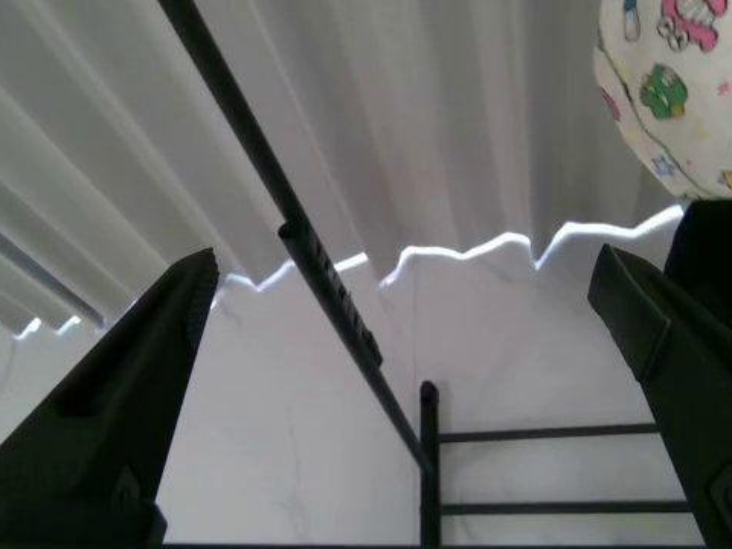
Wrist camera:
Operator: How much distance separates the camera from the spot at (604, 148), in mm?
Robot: ~1143 millimetres.
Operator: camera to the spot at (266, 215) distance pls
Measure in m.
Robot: ~1.341 metres.
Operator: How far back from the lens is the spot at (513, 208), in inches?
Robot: ~51.5 inches.
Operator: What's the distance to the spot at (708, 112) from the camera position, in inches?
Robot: ~15.3 inches.
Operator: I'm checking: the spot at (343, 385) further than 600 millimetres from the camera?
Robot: Yes.
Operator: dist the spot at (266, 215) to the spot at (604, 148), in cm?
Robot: ~85.7 centimetres.
